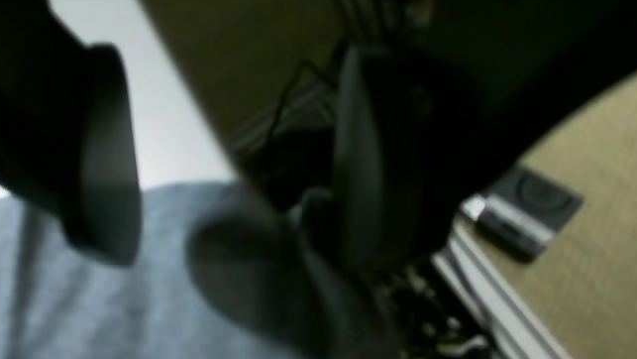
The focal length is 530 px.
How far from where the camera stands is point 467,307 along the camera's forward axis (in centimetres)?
69.1

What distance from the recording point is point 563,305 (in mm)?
702

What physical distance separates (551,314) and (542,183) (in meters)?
0.164

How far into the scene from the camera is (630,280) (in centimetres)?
69.6

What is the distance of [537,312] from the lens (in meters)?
0.704

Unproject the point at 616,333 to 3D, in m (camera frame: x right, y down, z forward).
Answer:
(0.338, 0.177, 0.677)

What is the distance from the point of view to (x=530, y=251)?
28.05 inches

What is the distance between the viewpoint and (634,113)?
0.777 m

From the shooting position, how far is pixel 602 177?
75.3 cm

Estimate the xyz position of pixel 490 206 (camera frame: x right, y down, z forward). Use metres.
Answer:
(0.225, 0.036, 0.744)

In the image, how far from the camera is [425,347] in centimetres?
68.8

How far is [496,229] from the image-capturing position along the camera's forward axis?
2.406ft

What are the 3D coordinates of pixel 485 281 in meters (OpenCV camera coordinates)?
(0.206, 0.127, 0.702)
